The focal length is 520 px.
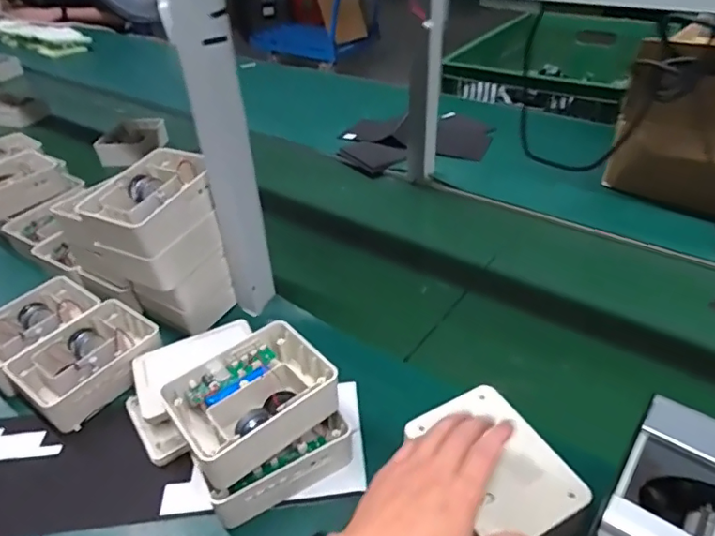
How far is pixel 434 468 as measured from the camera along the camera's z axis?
0.386 metres

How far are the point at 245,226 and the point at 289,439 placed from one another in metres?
0.274

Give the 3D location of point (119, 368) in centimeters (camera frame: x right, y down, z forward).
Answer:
(-26.8, 11.4, 59.0)

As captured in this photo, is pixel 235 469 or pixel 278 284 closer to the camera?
pixel 235 469

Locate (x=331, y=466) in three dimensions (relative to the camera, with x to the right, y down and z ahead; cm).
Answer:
(-2.5, 19.3, 50.8)

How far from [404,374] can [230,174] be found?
30.9 centimetres

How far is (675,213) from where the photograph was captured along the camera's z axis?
2.881 feet

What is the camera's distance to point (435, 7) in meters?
0.792

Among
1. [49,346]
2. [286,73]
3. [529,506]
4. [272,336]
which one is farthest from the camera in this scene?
[286,73]

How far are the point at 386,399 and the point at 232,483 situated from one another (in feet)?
0.639

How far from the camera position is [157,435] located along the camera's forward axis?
0.545 metres

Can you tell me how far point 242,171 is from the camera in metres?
0.605

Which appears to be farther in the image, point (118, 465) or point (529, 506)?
point (118, 465)

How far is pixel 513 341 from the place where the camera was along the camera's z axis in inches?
25.89

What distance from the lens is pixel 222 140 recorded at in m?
0.570

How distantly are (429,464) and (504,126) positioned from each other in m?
0.921

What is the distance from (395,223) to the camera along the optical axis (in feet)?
3.210

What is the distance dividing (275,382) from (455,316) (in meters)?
0.284

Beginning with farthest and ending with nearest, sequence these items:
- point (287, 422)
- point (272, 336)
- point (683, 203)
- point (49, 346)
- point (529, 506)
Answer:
point (683, 203) > point (49, 346) > point (272, 336) > point (287, 422) > point (529, 506)

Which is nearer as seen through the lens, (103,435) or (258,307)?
(103,435)

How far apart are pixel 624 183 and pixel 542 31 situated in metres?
0.860

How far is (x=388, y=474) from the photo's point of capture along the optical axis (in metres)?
0.388

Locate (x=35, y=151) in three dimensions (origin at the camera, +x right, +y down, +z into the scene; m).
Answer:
(-0.575, -0.208, 0.933)
